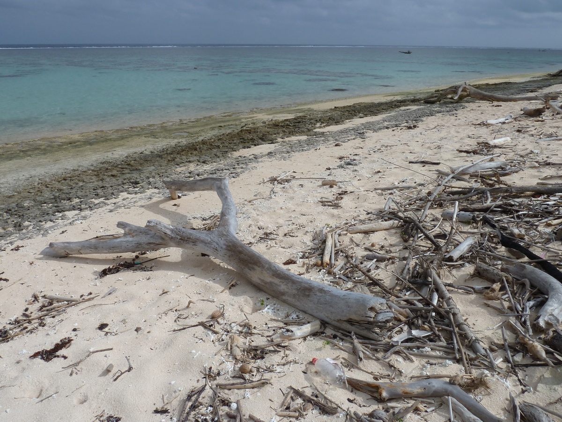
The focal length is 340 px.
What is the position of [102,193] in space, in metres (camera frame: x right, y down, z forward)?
(-3.13, -0.31, 6.04)

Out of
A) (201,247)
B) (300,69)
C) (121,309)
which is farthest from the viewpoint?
(300,69)

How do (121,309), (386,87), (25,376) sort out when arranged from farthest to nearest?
(386,87)
(121,309)
(25,376)

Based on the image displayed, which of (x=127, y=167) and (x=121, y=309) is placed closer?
(x=121, y=309)

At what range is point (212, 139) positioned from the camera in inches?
379

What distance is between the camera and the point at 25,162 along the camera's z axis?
855cm

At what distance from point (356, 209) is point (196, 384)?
9.52 feet

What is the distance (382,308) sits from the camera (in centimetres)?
241

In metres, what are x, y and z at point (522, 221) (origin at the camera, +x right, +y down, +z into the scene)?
(2.44, 0.10, 3.47)

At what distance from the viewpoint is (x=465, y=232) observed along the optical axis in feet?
11.3

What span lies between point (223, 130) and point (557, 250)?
31.3 ft

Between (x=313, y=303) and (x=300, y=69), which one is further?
(x=300, y=69)

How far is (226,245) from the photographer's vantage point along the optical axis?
3477mm

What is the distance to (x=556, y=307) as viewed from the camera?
2.37 meters

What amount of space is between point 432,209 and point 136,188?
4.94m

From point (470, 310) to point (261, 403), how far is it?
171cm

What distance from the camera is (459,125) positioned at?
8445 millimetres

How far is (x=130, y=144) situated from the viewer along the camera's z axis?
32.1 ft

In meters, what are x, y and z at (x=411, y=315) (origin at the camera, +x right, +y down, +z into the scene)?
(0.97, 0.78, 2.57)

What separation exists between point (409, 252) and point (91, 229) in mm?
4064

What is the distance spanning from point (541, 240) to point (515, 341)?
1.34 metres

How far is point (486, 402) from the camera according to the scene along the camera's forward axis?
196 cm

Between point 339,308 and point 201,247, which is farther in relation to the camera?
point 201,247
